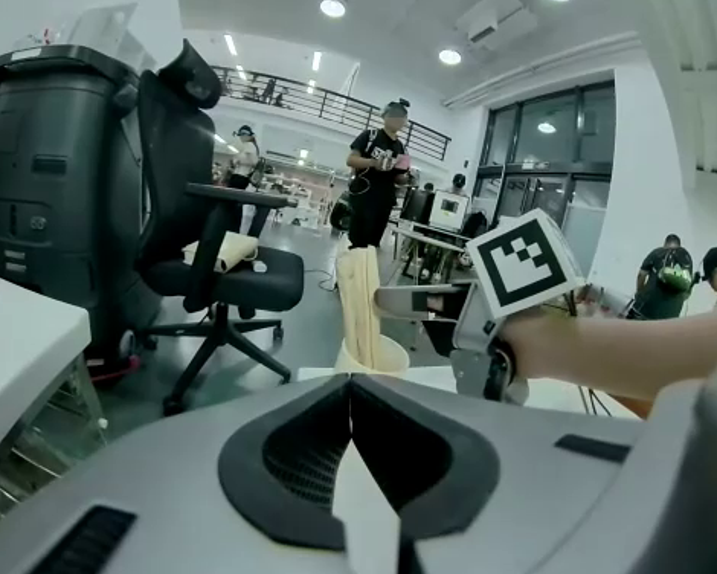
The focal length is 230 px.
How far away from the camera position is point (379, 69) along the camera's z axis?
4.180 m

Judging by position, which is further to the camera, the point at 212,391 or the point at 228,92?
the point at 228,92

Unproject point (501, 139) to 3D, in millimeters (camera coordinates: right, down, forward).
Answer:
(3357, -3301, 4266)

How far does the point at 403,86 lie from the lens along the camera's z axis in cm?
447.0

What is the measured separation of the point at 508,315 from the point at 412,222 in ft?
9.339

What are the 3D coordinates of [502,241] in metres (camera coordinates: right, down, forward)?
(0.109, -0.032, 0.157)

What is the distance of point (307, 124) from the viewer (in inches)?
165.56

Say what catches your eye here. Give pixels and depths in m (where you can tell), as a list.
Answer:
- black office chair (220, 287): 0.578 m
- big dark machine (51, 203)

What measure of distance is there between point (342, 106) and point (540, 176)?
14.946 ft

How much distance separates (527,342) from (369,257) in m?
0.193

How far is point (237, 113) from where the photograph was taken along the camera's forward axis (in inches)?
144.78

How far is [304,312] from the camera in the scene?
149.6cm

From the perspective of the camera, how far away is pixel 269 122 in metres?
3.964

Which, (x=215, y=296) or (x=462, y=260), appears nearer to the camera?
(x=215, y=296)

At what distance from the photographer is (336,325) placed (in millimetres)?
1431

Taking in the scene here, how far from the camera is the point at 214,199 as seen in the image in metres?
0.429

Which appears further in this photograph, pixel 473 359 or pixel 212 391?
pixel 212 391

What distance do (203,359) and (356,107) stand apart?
5786mm
